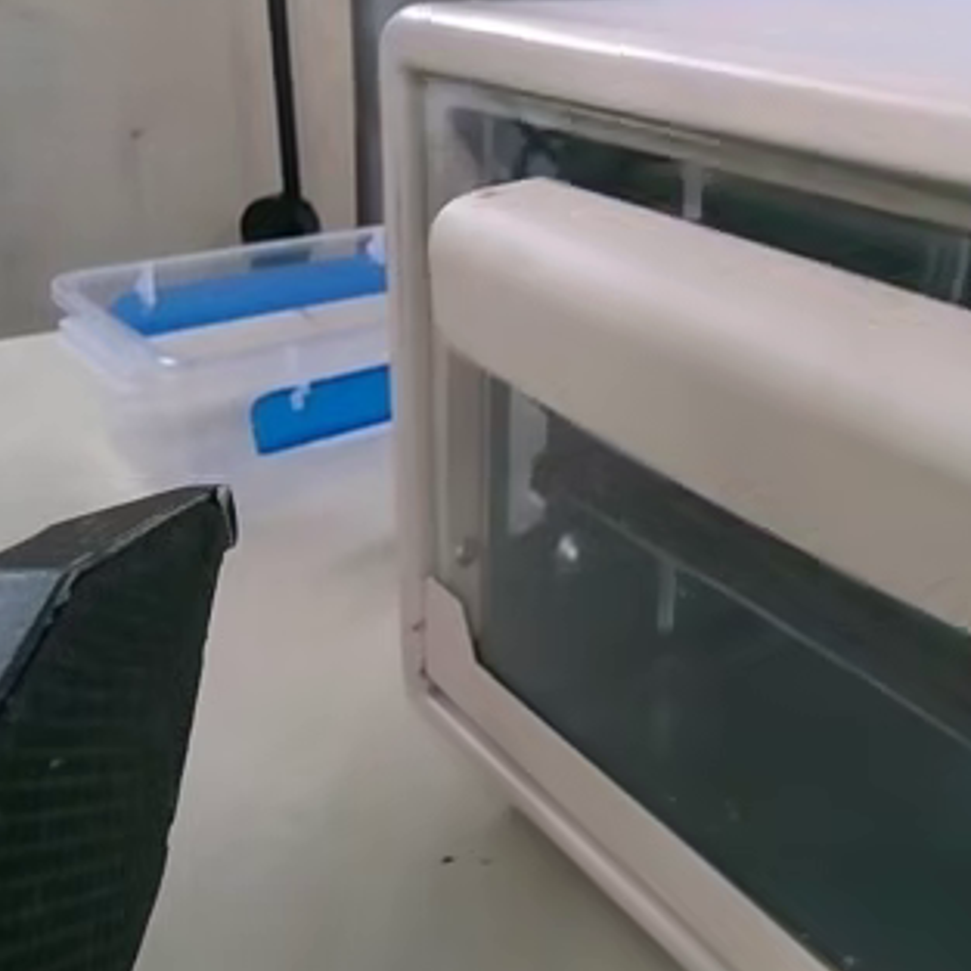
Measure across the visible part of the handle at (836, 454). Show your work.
Real size ≈ 3.3 cm
Edges: (806, 551), (888, 288)
Size in the image = sqrt((888 - 806)^2 + (551 - 288)^2) = 275 px
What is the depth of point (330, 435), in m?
0.425
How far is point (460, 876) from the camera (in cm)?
28.2
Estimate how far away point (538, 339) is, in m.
0.185
